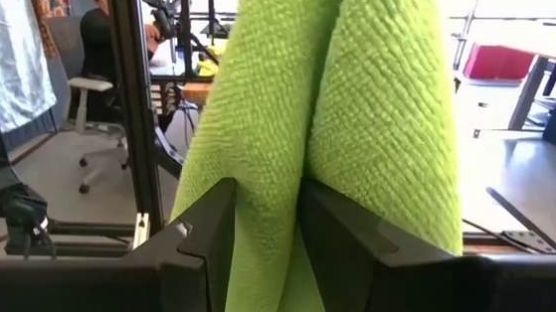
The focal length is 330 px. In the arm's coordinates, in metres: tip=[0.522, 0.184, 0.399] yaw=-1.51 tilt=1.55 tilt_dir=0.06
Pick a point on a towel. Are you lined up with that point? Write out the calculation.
Towel: at (270, 210)
Spot straight below the gripper: (275, 194)
Gap right in the image ≈ -0.003 m
Gap up in the image ≈ -0.010 m
Image right, in the arm's axes = (cos(yaw), sin(yaw)) = (cos(-1.51), sin(-1.51)) = (0.061, -0.998)
Image up, in the arm's axes = (-sin(yaw), cos(yaw)) = (0.998, 0.061)
Move = gap right × image right + gap up × image up = -0.003 × (0.061, -0.998) + (-0.010) × (0.998, 0.061) = (-0.010, 0.002) m
Goal = tip + move = (0.522, 0.184) + (-0.010, 0.002) = (0.512, 0.186) m
Distance to move = √((-0.010)² + 0.002²) = 0.010 m
Lined up (within 0.02 m)? 0.010 < 0.02, so yes
